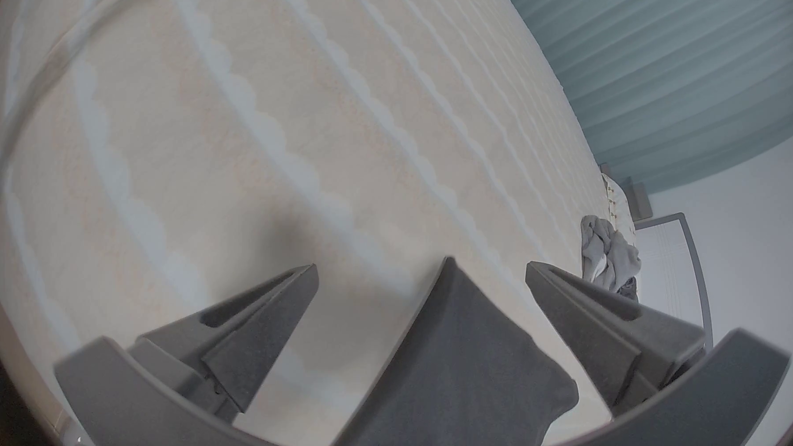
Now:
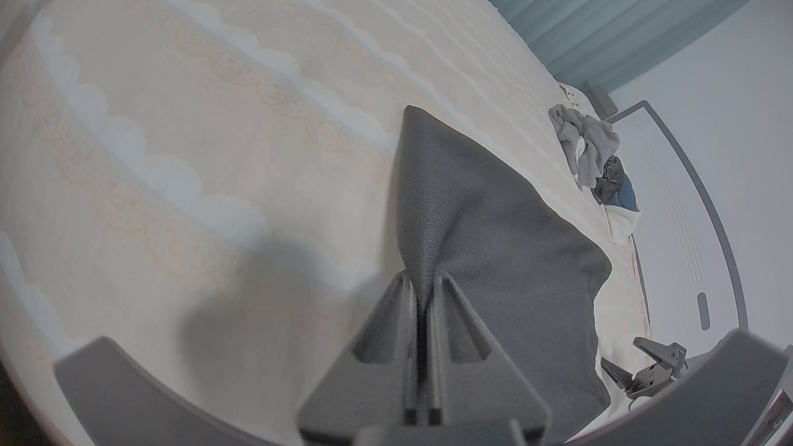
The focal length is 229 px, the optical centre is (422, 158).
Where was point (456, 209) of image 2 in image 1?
[451, 361]
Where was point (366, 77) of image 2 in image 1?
[415, 222]
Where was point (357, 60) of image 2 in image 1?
[411, 201]
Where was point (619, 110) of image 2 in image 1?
[654, 215]
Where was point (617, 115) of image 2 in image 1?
[651, 221]
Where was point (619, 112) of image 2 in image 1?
[654, 217]
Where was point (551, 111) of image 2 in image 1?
[584, 220]
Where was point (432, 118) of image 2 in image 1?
[462, 276]
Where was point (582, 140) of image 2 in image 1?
[604, 260]
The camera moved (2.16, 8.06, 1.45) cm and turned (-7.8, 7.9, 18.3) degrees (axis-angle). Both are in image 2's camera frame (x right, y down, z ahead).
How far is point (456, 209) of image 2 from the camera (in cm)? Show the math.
In image 1: (451, 361)
Lens distortion: too large to triangulate
Depth ≈ 13.1 cm
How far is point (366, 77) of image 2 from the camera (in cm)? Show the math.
In image 1: (415, 222)
Lens distortion: small
Corrected for the turn = (415, 222) rotated by (7.8, -7.9, -18.3) degrees = (400, 194)
Parallax in y = 194 − 77 = 117 px
Pixels from centre = 194 − 158 = 36 px
Depth = (focal length × move down − pixels from centre × move ahead) / parallax = (229 × 8.06 − 36 × 1.45) / 117 = (1845.74 − 52.2) / 117 = 1793.54 / 117 = 15.3 cm
